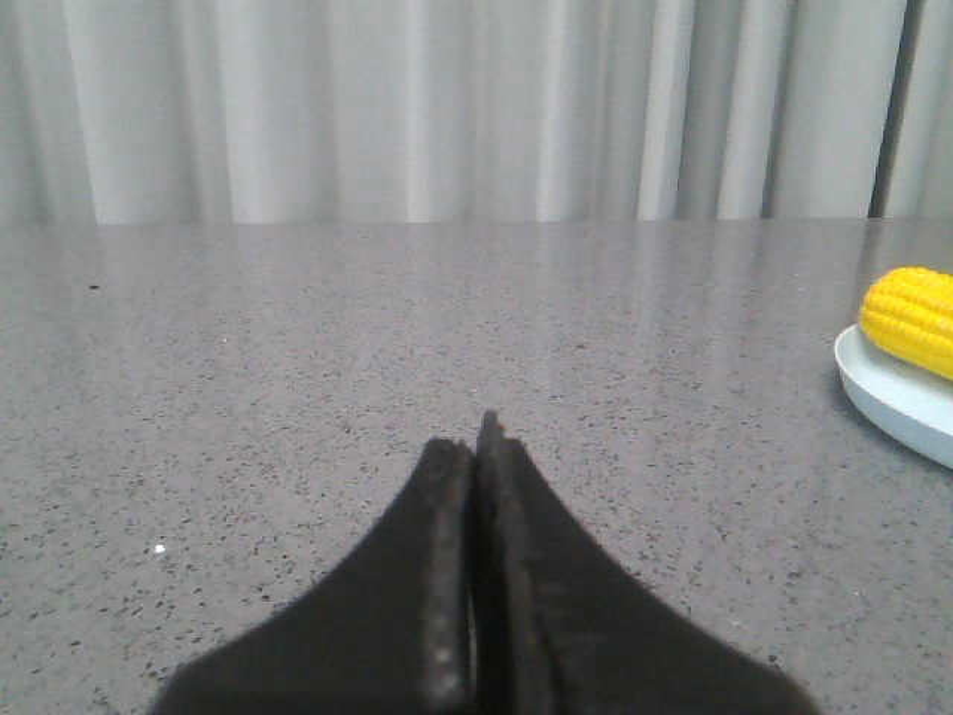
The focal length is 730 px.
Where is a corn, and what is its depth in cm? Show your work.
Location: (909, 306)
Endpoints: (906, 267), (906, 359)
Size in the image = 359 - 267 = 92 px
Physical size ≈ 4.9 cm
Depth = focal length · physical size / size in the image = 730 · 4.9 / 92 = 38.9 cm
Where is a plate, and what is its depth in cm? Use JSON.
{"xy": [918, 391], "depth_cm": 36.9}
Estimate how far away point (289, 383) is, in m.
0.38
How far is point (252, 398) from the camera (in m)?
0.37
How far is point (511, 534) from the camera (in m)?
0.09
